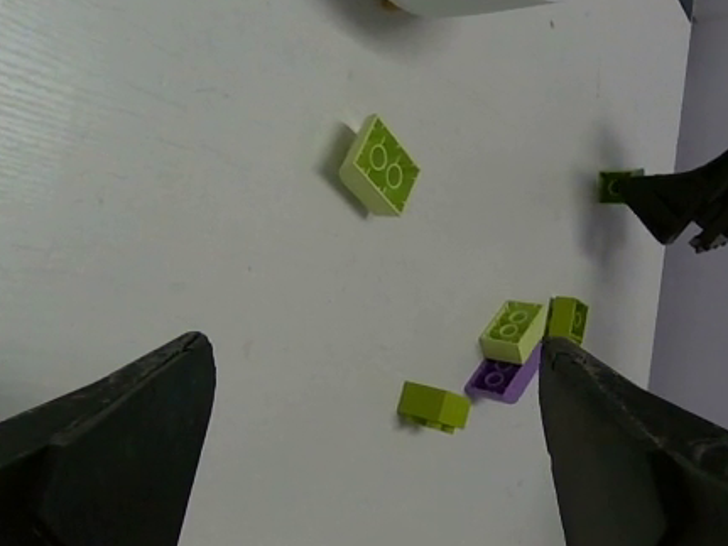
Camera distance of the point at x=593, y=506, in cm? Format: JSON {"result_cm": 10.4}
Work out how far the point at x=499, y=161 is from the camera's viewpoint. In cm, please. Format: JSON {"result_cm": 47.8}
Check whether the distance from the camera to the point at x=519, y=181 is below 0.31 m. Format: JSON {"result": false}
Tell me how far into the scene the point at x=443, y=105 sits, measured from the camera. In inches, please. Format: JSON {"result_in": 16.5}
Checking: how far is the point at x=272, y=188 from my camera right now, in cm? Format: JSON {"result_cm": 31.8}
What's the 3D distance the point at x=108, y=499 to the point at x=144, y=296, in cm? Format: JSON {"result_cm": 18.1}
